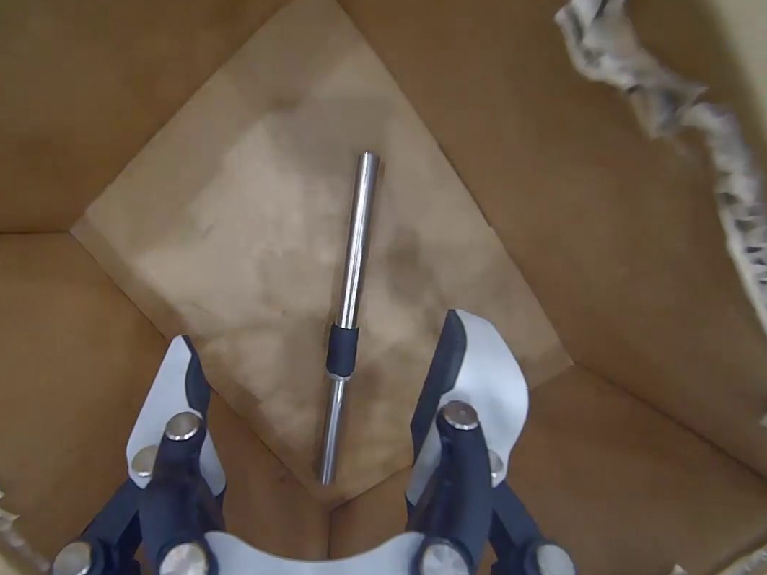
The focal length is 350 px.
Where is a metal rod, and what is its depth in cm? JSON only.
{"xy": [358, 238], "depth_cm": 21.4}
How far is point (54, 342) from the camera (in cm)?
18.1
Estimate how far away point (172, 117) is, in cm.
21.0
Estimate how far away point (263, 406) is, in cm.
26.4
